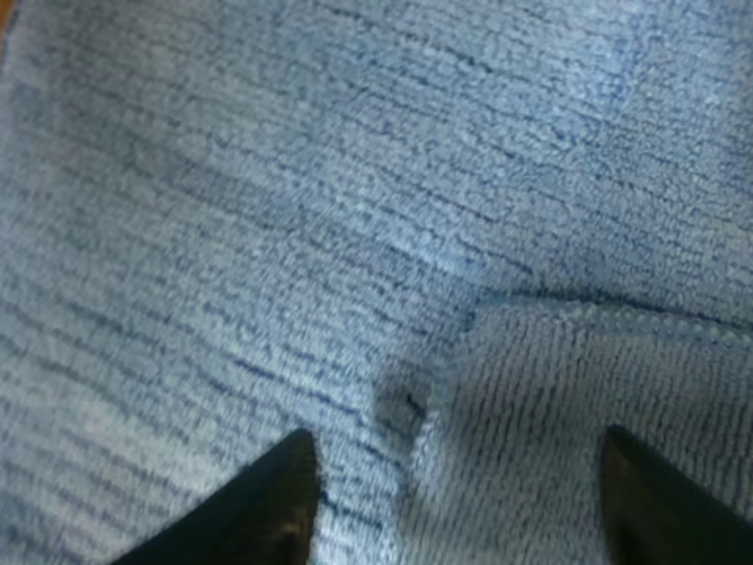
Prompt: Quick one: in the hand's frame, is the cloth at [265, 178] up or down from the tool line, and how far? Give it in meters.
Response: 0.043 meters up

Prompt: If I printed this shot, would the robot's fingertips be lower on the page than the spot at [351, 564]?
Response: no

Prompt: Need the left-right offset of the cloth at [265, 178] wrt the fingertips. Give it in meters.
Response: 0.044 meters left

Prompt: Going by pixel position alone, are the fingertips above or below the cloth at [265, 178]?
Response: below

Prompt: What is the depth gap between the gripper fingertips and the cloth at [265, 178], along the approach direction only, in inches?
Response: ~1.9 inches

